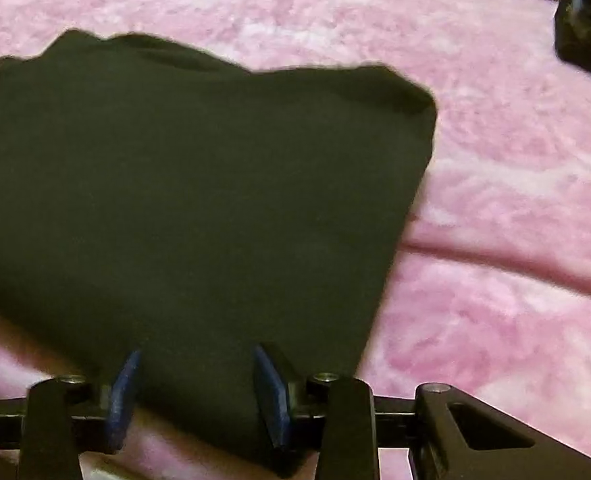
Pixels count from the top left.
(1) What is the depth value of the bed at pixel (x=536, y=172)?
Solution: About 36.6cm
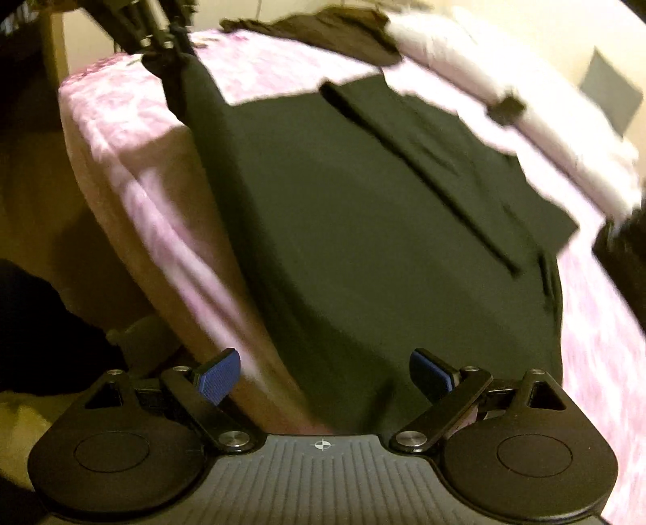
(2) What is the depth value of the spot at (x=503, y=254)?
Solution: About 29.7cm
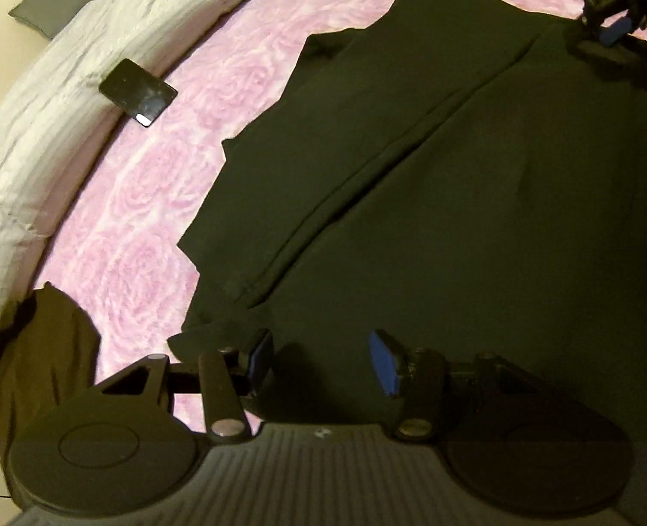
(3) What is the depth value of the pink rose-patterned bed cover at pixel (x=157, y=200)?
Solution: About 33.8cm
